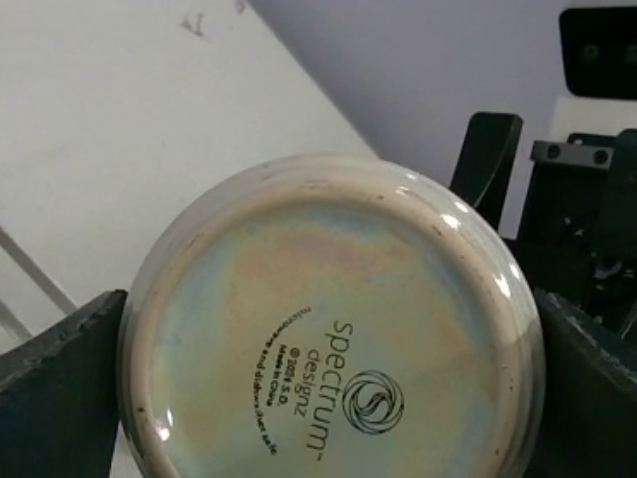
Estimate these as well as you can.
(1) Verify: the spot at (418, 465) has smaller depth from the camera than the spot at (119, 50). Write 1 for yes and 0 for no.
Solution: 1
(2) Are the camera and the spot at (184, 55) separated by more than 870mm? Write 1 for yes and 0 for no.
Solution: 0
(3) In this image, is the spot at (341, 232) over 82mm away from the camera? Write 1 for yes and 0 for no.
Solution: 1
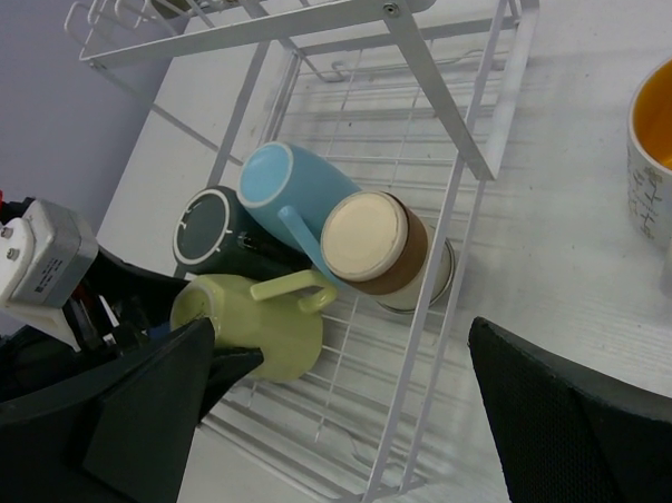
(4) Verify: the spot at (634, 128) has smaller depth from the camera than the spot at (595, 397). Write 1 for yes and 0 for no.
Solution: 0
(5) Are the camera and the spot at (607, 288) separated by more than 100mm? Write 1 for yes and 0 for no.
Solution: 1
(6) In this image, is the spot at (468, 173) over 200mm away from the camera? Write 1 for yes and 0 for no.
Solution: 1
